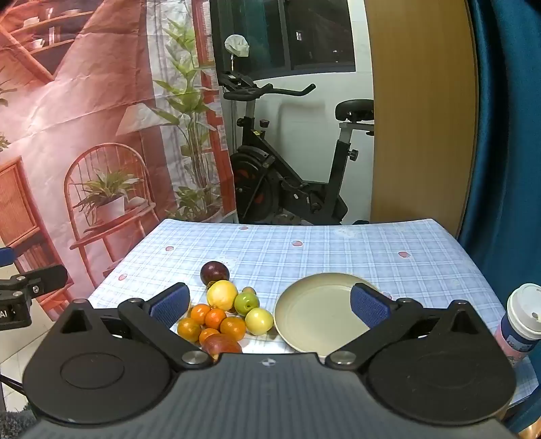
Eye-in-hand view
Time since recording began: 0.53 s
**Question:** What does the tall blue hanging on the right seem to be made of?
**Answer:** Fabric

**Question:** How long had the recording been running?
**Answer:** 0.53 s

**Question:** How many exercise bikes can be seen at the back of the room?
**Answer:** There is one exercise bike.

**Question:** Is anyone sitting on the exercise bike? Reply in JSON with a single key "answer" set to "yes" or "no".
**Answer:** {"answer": "no"}

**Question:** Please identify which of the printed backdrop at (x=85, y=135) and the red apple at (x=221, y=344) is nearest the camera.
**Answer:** The red apple.

